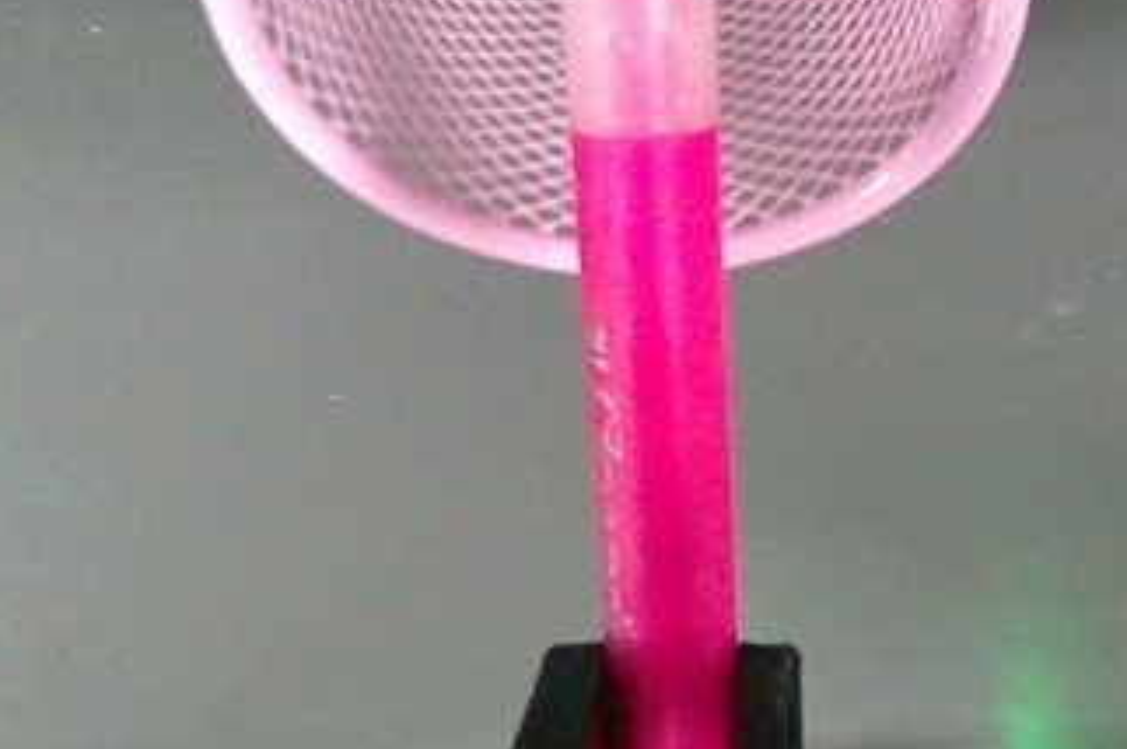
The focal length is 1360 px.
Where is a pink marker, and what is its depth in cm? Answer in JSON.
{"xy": [659, 327], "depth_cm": 13.5}
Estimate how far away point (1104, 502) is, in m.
0.427
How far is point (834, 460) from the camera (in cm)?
40.6
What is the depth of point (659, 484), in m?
0.140
